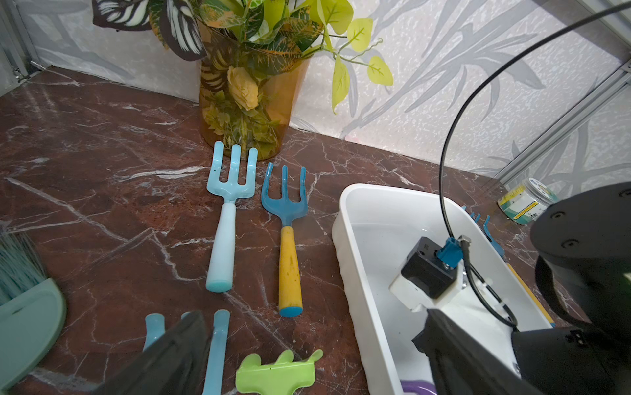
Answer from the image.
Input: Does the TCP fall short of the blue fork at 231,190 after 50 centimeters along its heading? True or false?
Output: False
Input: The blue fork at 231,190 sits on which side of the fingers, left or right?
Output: Left
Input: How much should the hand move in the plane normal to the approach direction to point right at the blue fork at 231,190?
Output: Left: 11.7 centimeters / down: 4.5 centimeters
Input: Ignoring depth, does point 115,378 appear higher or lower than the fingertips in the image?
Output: Lower
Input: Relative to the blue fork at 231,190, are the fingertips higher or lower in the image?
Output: Lower
